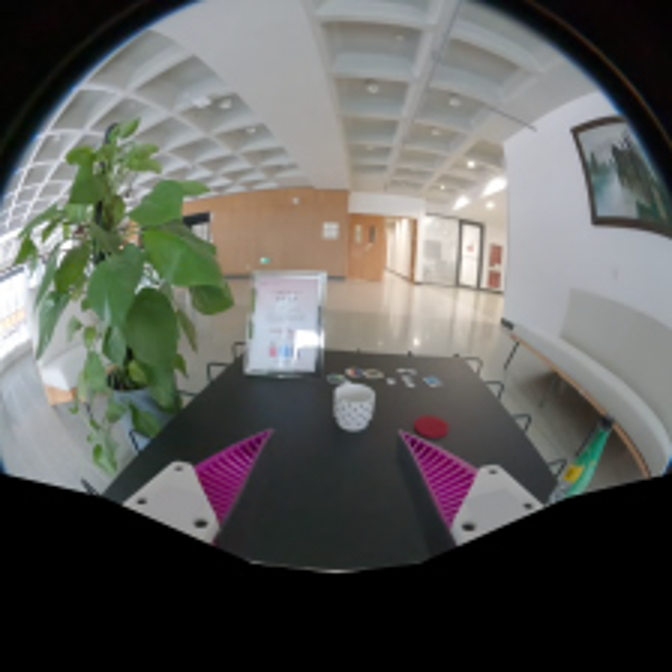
### Point to a dark rectangular table, then give the depth in m. Don't guess: give "can't see it" if it isn't shown.
(301, 511), 0.34m

### Is point (250, 130) less than 1.9m away from where the picture was taken?
no

### Estimate the distance that separates point (223, 385) and point (307, 217). In m, please. Just the number.
7.59

